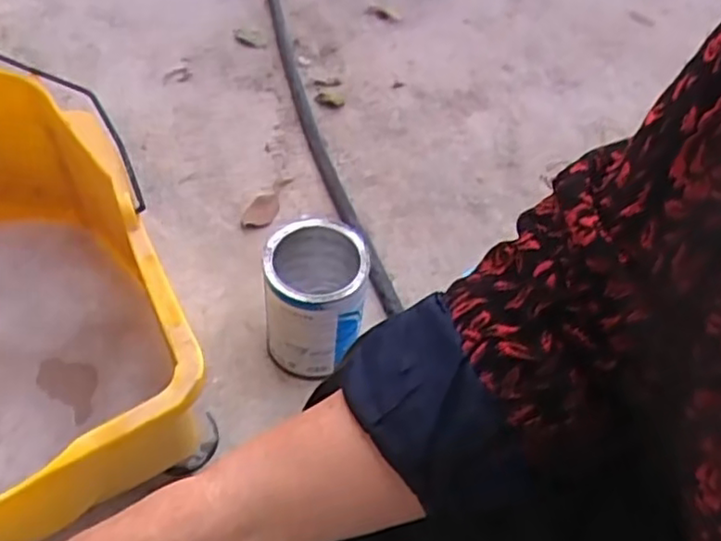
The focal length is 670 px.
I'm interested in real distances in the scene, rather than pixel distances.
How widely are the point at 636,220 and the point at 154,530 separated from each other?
24.8 cm

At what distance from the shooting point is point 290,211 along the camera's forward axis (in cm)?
111.3

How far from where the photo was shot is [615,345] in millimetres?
311

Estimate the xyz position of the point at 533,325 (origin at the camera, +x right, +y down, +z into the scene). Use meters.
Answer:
(0.083, 0.026, 0.320)

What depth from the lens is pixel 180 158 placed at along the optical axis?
1155mm

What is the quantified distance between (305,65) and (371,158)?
0.31m

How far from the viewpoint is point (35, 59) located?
1.42 m

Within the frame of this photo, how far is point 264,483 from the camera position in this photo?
0.997 ft

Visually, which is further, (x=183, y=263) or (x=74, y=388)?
(x=183, y=263)

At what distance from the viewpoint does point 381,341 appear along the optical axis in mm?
340

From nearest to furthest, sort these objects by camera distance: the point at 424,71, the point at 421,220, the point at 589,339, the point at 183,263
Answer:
1. the point at 589,339
2. the point at 183,263
3. the point at 421,220
4. the point at 424,71

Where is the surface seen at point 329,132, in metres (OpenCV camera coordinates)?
(-0.057, -0.254, 1.228)

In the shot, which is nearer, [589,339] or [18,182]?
[589,339]

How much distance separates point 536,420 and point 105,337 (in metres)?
0.60

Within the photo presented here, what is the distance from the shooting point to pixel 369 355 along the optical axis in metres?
0.34

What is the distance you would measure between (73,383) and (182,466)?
0.496 ft

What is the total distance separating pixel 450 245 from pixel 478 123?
0.34 meters

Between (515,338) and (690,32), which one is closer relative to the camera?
(515,338)

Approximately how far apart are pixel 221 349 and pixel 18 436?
0.952 feet

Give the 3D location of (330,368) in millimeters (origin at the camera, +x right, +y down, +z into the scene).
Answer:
(-40, 130, 888)

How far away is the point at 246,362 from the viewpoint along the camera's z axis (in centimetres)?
91.5

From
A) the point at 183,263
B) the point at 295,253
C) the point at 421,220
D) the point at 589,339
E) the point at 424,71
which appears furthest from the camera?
the point at 424,71

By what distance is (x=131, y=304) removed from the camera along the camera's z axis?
797 millimetres
